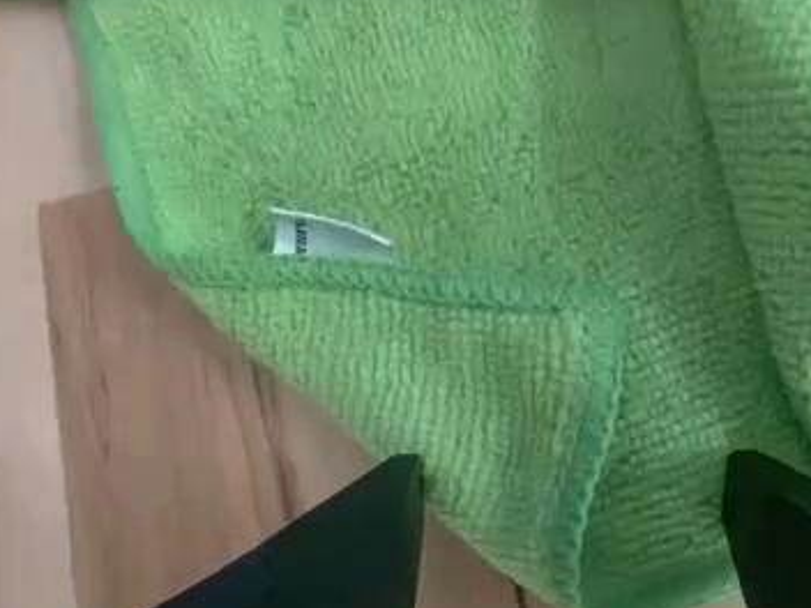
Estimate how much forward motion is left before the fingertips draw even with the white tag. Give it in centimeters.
about 2.1 cm
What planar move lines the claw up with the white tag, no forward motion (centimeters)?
3.9 cm left, 3.3 cm up
